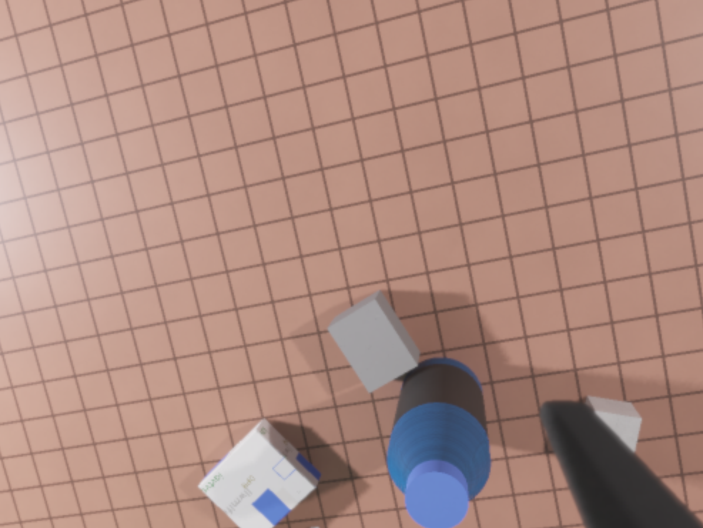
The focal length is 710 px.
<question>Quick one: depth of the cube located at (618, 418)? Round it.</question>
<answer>17 inches, roughly.</answer>
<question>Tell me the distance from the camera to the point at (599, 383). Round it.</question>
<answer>Looks like 18 inches.</answer>
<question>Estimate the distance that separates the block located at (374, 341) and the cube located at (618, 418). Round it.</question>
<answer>My estimate is 6 inches.</answer>
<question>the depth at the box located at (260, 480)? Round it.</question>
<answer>The camera is 19 inches from the box located at (260, 480).</answer>
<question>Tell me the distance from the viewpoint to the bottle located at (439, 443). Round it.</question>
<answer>Roughly 14 inches from the viewpoint.</answer>
